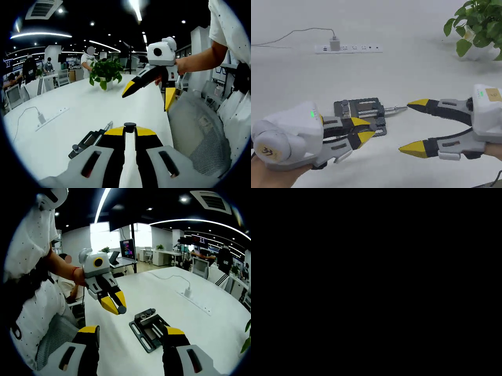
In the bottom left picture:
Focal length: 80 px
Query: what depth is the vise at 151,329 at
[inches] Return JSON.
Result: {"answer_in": 10}
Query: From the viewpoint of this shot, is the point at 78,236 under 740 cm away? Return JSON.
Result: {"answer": true}
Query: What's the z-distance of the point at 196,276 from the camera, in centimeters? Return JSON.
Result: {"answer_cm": 76}
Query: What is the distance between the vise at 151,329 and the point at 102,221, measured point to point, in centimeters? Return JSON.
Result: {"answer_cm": 490}
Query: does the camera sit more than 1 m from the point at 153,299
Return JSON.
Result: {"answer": false}
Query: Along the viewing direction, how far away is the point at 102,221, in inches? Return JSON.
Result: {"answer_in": 126}
